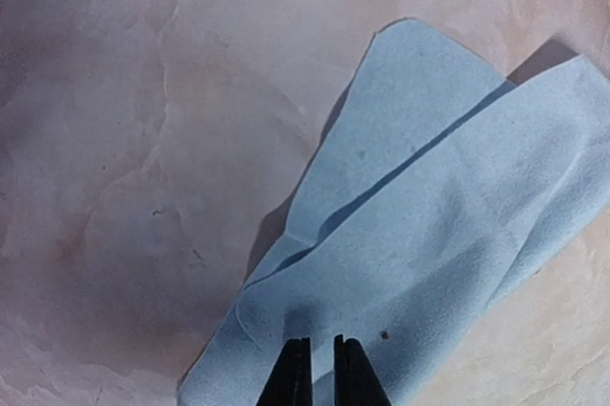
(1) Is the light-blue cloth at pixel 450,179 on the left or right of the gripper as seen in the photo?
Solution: right
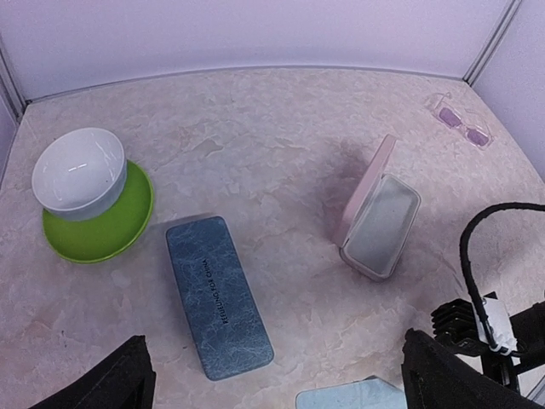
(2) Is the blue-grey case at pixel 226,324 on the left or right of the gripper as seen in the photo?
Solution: left
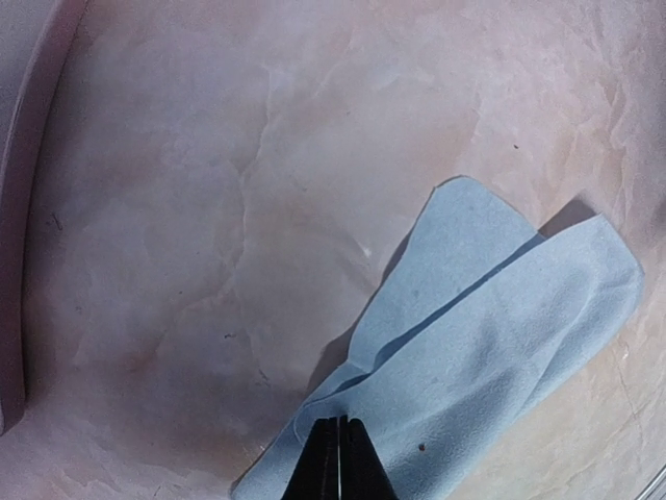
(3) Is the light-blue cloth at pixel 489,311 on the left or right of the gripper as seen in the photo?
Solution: right
